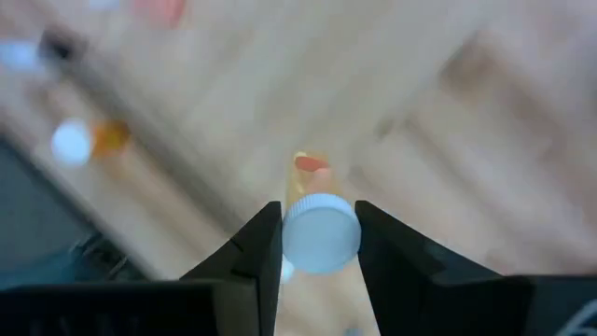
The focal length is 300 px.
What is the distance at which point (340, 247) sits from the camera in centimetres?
9.7

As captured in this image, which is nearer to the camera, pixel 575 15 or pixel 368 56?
pixel 368 56

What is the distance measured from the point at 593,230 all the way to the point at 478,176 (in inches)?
5.30

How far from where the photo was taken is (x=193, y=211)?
1.346 ft

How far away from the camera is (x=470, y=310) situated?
4.9 centimetres

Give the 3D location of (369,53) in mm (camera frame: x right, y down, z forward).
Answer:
(48, -73, 197)

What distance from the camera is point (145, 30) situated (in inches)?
8.57

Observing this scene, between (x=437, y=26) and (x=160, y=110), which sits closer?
(x=437, y=26)

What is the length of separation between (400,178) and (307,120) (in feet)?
0.609

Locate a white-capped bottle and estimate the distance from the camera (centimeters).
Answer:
(320,233), 9.6 centimeters

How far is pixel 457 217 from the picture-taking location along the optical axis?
0.352 m

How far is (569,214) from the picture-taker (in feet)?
1.082

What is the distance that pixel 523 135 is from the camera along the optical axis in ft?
1.054

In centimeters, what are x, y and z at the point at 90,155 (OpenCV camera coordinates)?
(-24.0, -1.2, 35.0)

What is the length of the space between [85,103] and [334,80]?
0.368 m

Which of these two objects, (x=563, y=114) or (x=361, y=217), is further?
(x=563, y=114)

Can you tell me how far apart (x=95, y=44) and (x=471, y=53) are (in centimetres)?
34.4

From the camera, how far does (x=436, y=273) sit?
0.201 ft
